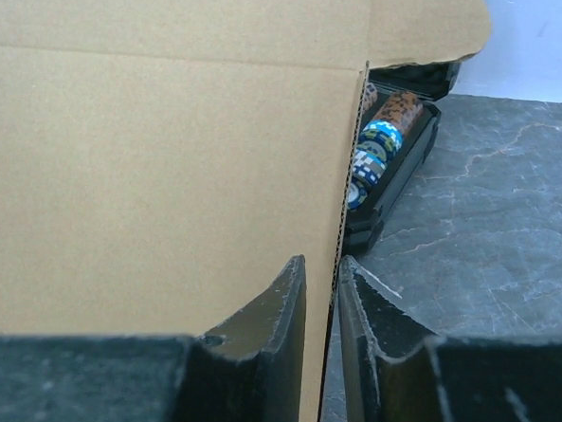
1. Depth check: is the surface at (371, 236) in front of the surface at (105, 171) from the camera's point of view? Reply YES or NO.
NO
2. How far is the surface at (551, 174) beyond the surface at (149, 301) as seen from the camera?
about 20.3 cm
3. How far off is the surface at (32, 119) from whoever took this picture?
about 21.5 cm
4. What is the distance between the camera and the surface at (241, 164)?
about 19.8 cm
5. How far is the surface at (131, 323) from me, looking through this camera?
about 20.9 cm
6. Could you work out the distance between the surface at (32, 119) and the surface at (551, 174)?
about 45.5 cm
